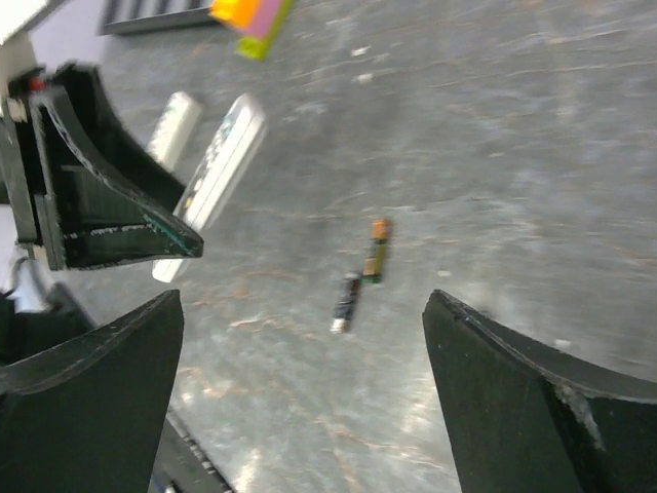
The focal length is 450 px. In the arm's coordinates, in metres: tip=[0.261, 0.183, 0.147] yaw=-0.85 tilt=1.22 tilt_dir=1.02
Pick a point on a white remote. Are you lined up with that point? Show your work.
White remote: pixel (238, 136)
Where the gripper would land, going straight down: (458, 319)
Error right in the image: about -0.082 m
Error up in the image: about 0.103 m
Image right, in the arm's axes = (cos(yaw), sin(yaw)) = (cos(-0.85), sin(-0.85)) = (0.660, -0.751)
Image up, in the arm's axes = (-sin(yaw), cos(yaw)) = (0.751, 0.660)
Move = error right * image right + error up * image up = -0.082 * (0.660, -0.751) + 0.103 * (0.751, 0.660) = (0.023, 0.130) m
New position = tip + move = (0.261, 0.183) + (0.023, 0.130) = (0.284, 0.313) m
Distance to move = sqrt(0.023^2 + 0.130^2) = 0.132 m
Lined up (within 0.02 m)? 0.132 >= 0.02, so no
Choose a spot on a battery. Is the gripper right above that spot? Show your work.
Battery: pixel (350, 287)
Where the gripper would land, going straight down: (458, 319)
Error right in the image: about -0.072 m
Error up in the image: about 0.026 m
Image right, in the arm's axes = (cos(yaw), sin(yaw)) = (cos(-0.85), sin(-0.85)) = (0.660, -0.751)
Image up, in the arm's axes = (-sin(yaw), cos(yaw)) = (0.751, 0.660)
Move = error right * image right + error up * image up = -0.072 * (0.660, -0.751) + 0.026 * (0.751, 0.660) = (-0.028, 0.071) m
New position = tip + move = (0.261, 0.183) + (-0.028, 0.071) = (0.233, 0.254) m
Distance to move = sqrt((-0.028)^2 + 0.071^2) = 0.076 m
Lined up (within 0.02 m)? 0.076 >= 0.02, so no
